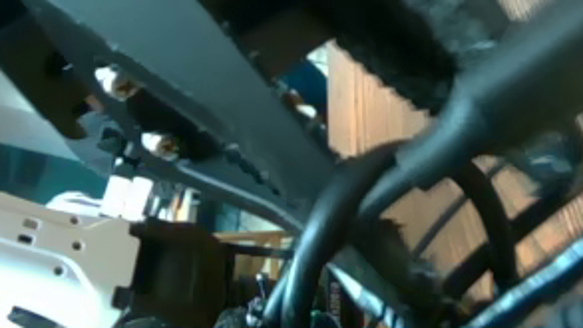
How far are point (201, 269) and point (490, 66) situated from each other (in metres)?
0.35

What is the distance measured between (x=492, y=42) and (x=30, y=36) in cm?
9.2

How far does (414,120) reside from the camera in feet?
1.48

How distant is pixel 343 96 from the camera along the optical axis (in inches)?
24.82

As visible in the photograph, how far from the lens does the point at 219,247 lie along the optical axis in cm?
43.6

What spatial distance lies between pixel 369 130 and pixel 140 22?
0.45 metres

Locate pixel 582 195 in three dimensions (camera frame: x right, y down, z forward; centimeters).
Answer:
(12.1, 1.3, 26.8)

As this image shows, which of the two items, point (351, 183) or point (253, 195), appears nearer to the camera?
point (351, 183)

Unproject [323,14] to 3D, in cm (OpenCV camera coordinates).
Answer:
(0.8, -3.5, 15.0)

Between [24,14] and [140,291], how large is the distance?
0.29m

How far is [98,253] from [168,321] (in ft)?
0.19

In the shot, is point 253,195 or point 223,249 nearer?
point 253,195

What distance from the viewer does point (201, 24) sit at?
92 millimetres

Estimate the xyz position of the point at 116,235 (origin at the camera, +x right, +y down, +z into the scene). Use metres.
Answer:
(-0.109, 0.044, 0.407)

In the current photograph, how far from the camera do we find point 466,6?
94mm

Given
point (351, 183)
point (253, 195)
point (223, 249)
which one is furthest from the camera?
point (223, 249)

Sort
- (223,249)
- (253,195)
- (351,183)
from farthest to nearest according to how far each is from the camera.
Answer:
(223,249)
(253,195)
(351,183)

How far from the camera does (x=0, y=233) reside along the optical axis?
0.38 m

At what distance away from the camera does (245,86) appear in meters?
0.09

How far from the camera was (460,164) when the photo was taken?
9.3 centimetres

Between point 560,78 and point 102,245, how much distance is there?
355 millimetres

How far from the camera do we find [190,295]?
0.41m
